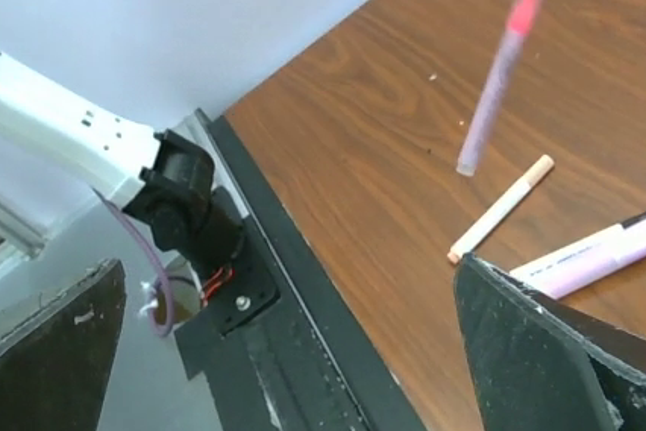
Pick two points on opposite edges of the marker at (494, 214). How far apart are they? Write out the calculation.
Real size ≈ 12.3 cm
Endpoints: (450, 260), (551, 158)
Size in pixels = √((551 − 450)² + (260 − 158)²) = 144 px
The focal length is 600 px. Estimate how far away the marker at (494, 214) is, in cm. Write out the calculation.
Depth = focal length × real size / size in pixels = 600 × 12.3 / 144 = 51.2 cm
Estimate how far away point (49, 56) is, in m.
0.746
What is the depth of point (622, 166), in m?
0.470
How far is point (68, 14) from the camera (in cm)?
72.6
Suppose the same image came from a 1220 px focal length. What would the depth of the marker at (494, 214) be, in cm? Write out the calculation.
Depth = focal length × real size / size in pixels = 1220 × 12.3 / 144 = 104.2 cm
